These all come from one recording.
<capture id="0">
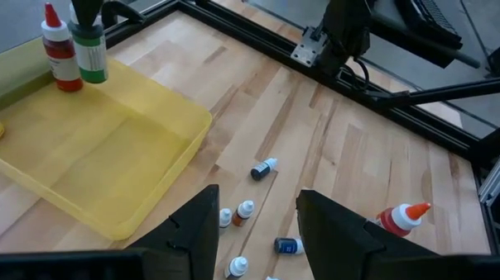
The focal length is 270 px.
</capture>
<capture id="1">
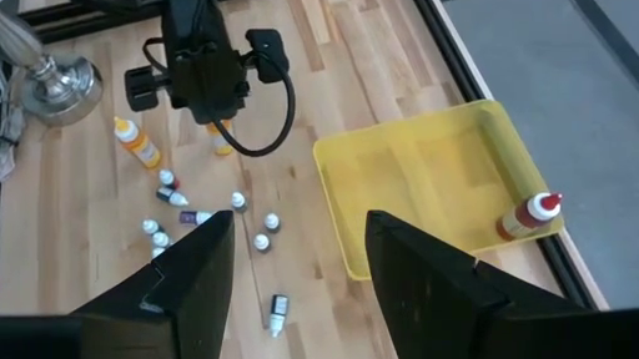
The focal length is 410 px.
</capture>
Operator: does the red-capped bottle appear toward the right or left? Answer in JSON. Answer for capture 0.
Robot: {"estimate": "left"}
